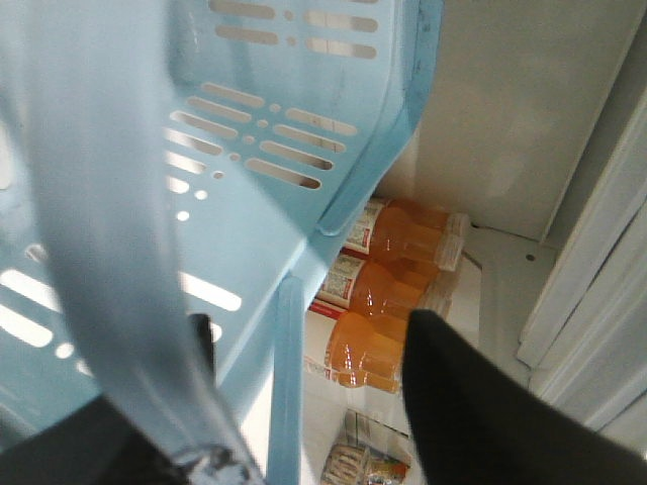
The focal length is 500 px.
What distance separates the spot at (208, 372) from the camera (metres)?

0.10 metres

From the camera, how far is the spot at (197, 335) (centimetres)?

10 centimetres

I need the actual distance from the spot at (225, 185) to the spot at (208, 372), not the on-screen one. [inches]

7 inches

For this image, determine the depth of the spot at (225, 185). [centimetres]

27 centimetres

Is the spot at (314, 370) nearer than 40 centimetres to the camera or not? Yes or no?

no

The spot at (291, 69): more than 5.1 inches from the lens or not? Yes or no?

yes

